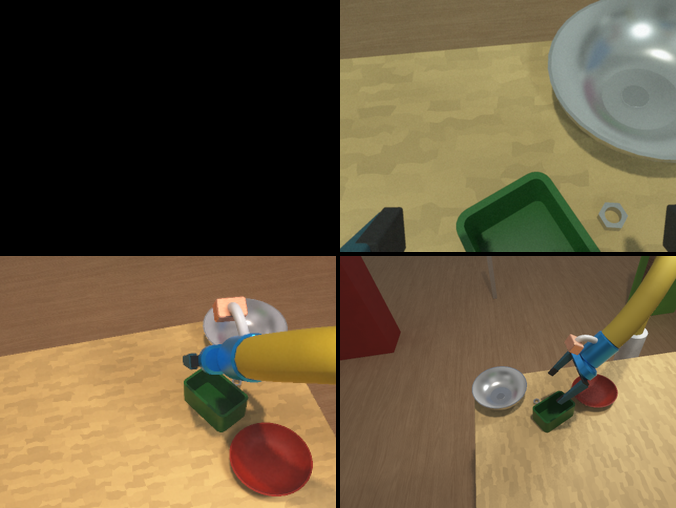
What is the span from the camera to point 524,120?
1.015 ft

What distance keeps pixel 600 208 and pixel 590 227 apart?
0.057ft

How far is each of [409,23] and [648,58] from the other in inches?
58.61

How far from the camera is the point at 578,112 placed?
285 mm

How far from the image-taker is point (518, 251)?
0.24 m

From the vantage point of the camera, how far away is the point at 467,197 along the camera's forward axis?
0.902 ft

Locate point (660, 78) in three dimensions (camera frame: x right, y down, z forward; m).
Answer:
(0.151, -0.047, 0.315)

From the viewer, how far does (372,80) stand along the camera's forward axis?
355mm

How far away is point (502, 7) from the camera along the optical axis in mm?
1601

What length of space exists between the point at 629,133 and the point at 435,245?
0.19 m

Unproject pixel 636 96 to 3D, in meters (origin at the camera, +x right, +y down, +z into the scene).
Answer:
(0.122, -0.028, 0.304)

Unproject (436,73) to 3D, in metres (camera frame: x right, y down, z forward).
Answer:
(-0.077, -0.058, 0.352)

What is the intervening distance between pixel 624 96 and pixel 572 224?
153 mm

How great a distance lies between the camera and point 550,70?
0.885ft

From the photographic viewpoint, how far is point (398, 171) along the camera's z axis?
29.4cm

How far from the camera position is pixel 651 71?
0.32m
